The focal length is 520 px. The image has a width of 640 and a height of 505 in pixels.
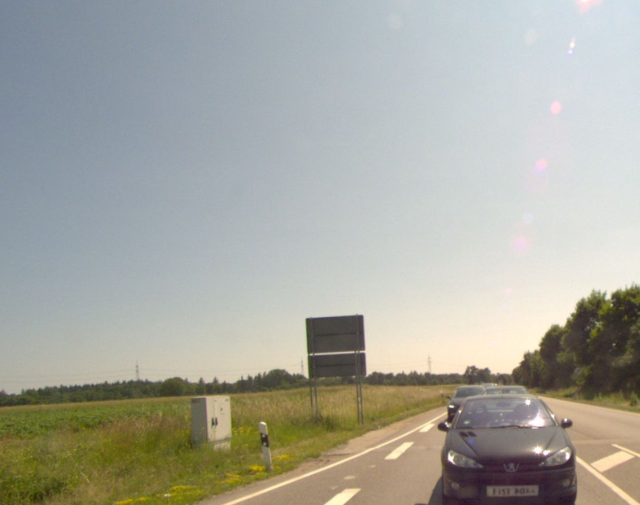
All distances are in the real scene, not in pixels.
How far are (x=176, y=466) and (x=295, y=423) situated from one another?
7137 mm

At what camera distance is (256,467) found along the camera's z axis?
11.6 metres

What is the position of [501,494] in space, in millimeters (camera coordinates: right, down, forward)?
(1842, 2500, 4906)

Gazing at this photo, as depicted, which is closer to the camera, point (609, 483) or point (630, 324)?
point (609, 483)

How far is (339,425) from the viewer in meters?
18.5

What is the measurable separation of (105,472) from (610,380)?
152 ft

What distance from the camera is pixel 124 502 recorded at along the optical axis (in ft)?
30.2

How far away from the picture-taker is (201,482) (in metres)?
10.1

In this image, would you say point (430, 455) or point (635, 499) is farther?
point (430, 455)

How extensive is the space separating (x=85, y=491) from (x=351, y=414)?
13017 mm

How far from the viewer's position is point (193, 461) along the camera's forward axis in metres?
11.8

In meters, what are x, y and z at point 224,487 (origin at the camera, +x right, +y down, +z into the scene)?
(-1.65, 4.00, 9.21)

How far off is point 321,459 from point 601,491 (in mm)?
7142

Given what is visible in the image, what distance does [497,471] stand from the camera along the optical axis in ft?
16.3

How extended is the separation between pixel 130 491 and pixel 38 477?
4.81ft

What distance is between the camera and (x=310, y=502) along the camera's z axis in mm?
7466

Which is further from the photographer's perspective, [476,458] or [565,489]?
[476,458]

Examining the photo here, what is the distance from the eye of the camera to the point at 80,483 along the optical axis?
10.4 metres

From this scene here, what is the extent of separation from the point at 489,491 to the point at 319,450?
366 inches

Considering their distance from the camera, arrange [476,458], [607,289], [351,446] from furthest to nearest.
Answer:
1. [607,289]
2. [351,446]
3. [476,458]

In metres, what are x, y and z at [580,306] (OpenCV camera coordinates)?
(26.38, 4.46, 49.27)

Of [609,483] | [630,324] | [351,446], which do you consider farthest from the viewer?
[630,324]

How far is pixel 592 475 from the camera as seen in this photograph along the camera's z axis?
7383 millimetres
